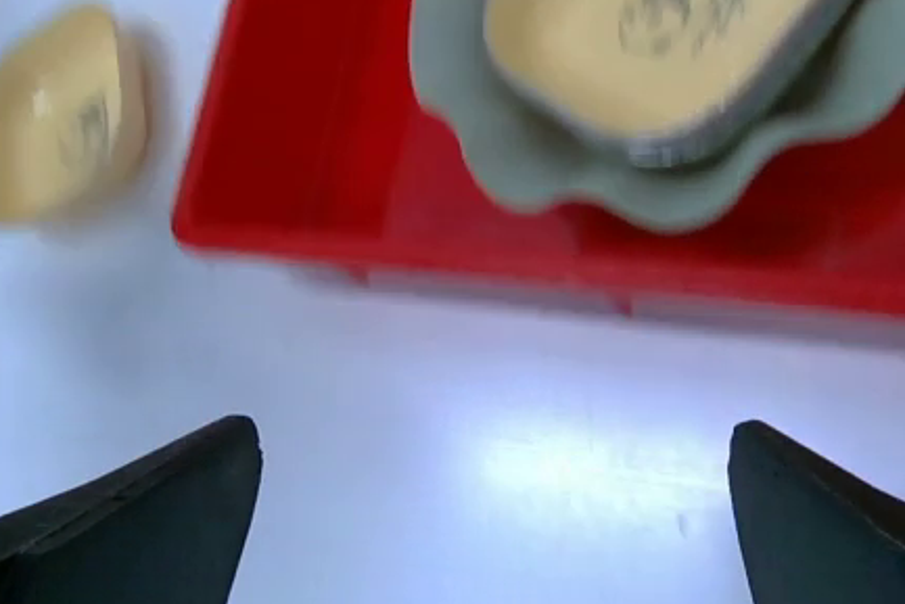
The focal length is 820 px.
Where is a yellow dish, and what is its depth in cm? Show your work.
Location: (59, 109)
Opposite edges: (59, 15), (59, 218)
Size in pixels = 218 - 15 = 203 px
Physical size: about 14.1 cm
Depth = focal length * physical size / size in pixels = 820 * 14.1 / 203 = 57.0 cm
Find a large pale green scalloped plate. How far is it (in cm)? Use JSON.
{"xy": [525, 159], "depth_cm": 34.9}
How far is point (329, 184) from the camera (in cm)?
45.0
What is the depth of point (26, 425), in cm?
53.0
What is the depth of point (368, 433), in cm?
41.7
